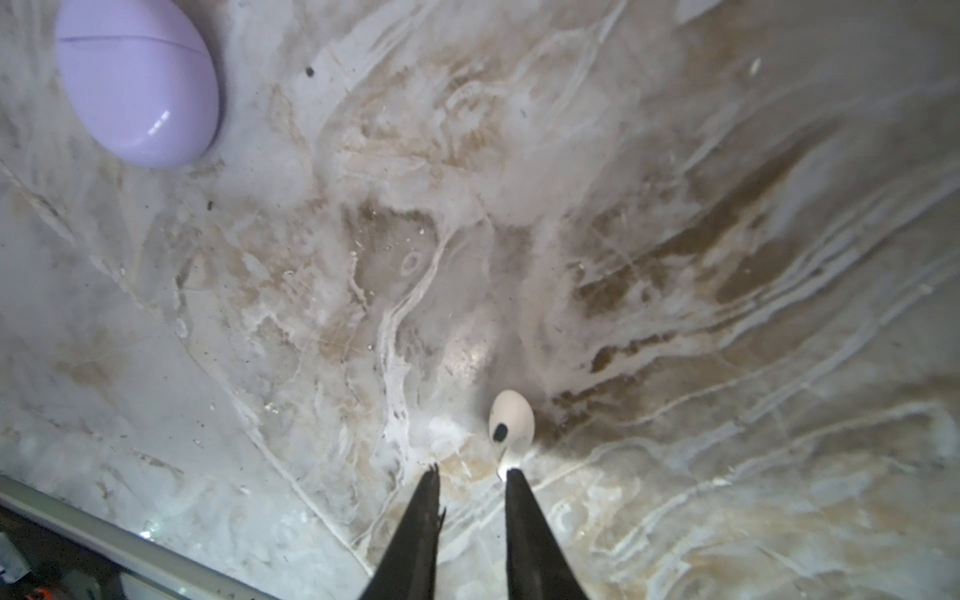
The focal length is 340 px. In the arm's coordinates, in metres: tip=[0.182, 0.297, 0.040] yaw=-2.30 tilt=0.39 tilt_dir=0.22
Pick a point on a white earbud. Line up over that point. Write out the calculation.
White earbud: pixel (511, 413)
Going straight down, the gripper lands at: (490, 438)
Gap right in the picture ≈ 0.007 m
Gap up in the picture ≈ 0.012 m
Picture right, in the arm's axes = (cos(yaw), sin(yaw)) = (cos(-2.30), sin(-2.30)) = (-0.666, -0.746)
Picture up, in the arm's axes = (-sin(yaw), cos(yaw)) = (0.746, -0.666)
Move = gap right × picture right + gap up × picture up = 0.007 × (-0.666, -0.746) + 0.012 × (0.746, -0.666) = (0.004, -0.013) m
New position = tip + move = (0.182, 0.297) + (0.004, -0.013) = (0.186, 0.284) m
Length of the move = √(0.004² + (-0.013)²) = 0.014 m
Lined up before the move (within 0.02 m)? 0.014 < 0.02, so yes
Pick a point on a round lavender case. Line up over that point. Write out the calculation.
Round lavender case: pixel (138, 76)
Going straight down, the gripper lands at: (490, 438)
Gap right in the picture ≈ -0.102 m
Gap up in the picture ≈ 0.107 m
Picture right, in the arm's axes = (cos(yaw), sin(yaw)) = (cos(-2.30), sin(-2.30)) = (-0.666, -0.746)
Picture up, in the arm's axes = (-sin(yaw), cos(yaw)) = (0.746, -0.666)
Move = gap right × picture right + gap up × picture up = -0.102 × (-0.666, -0.746) + 0.107 × (0.746, -0.666) = (0.148, 0.005) m
New position = tip + move = (0.182, 0.297) + (0.148, 0.005) = (0.330, 0.302) m
Length of the move = √(0.148² + 0.005²) = 0.148 m
Lined up before the move (within 0.02 m)? 0.148 ≥ 0.02, so no
